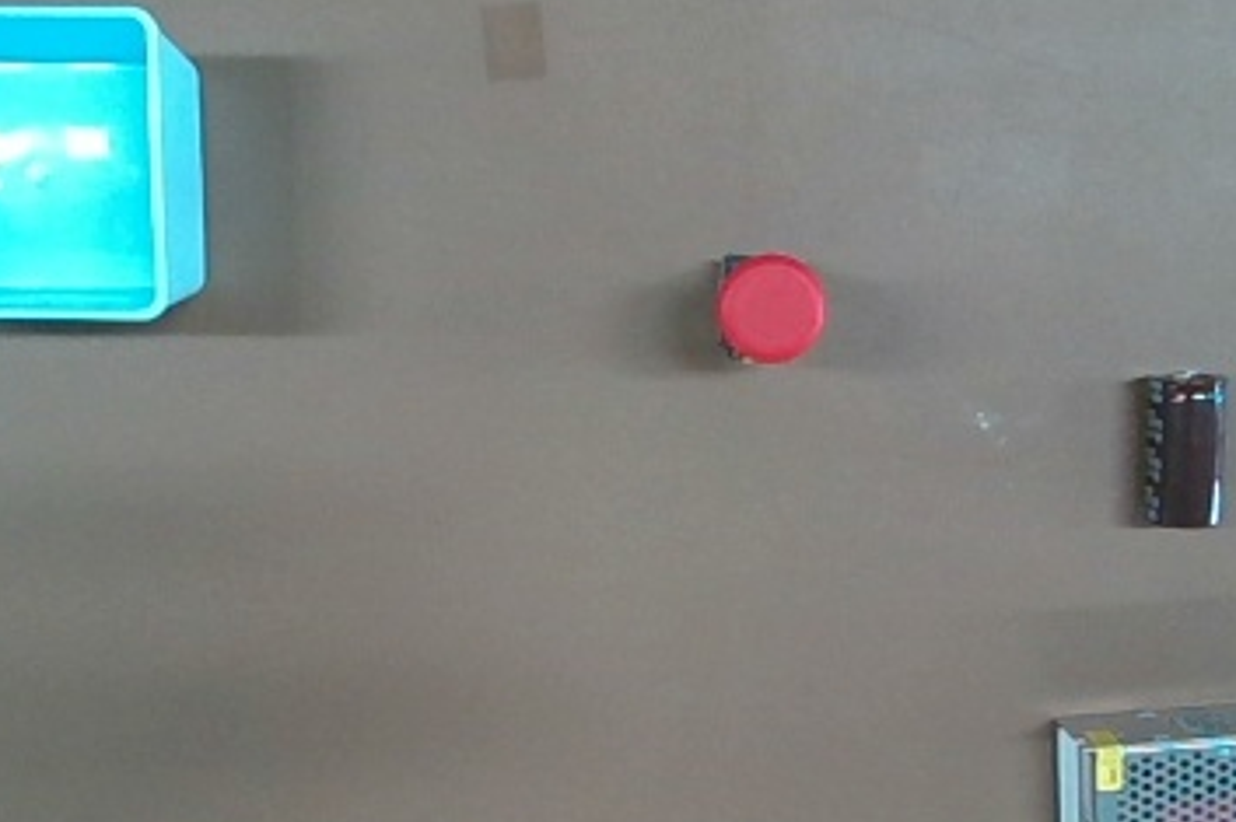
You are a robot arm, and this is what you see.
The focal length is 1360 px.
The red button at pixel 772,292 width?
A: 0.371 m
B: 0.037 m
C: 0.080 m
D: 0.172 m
B
